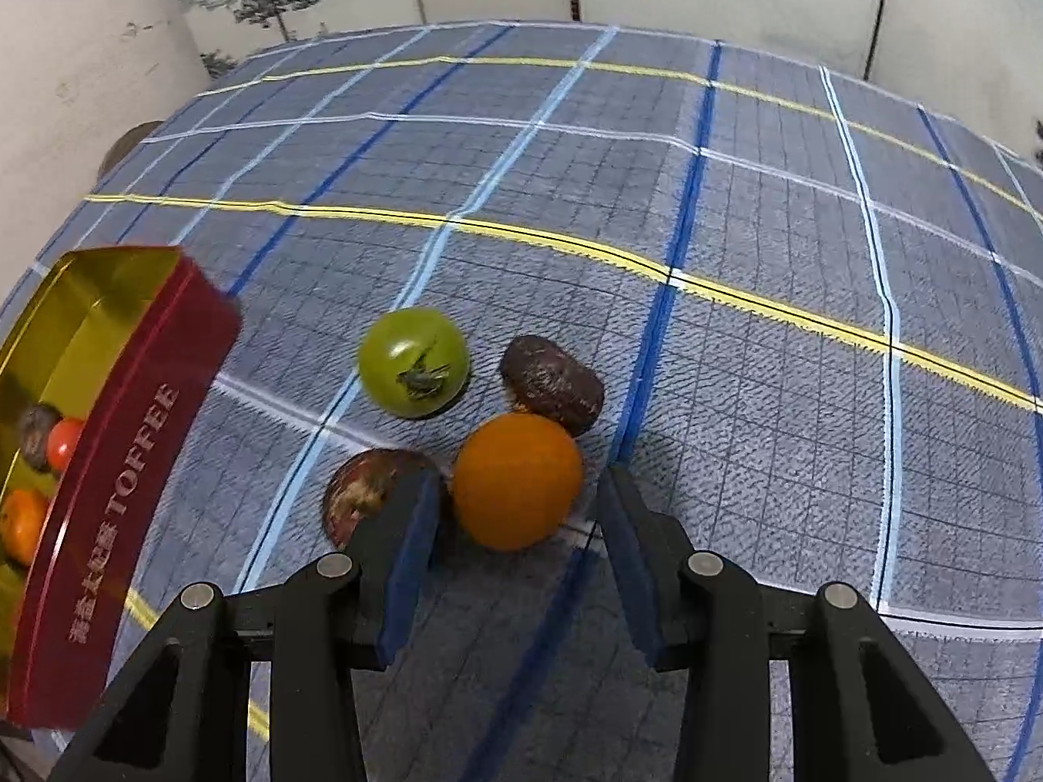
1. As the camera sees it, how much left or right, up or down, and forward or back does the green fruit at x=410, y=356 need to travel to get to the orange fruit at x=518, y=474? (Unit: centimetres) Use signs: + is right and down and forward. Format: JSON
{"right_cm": 3.3, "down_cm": 2.9, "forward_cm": -2.7}
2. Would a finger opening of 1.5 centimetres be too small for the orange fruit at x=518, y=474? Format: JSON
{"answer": true}
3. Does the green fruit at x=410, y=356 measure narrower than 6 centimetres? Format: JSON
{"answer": true}
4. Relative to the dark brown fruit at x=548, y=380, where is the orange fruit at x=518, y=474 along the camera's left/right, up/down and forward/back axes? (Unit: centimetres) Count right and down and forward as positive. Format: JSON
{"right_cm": -0.9, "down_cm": 2.3, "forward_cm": -1.8}
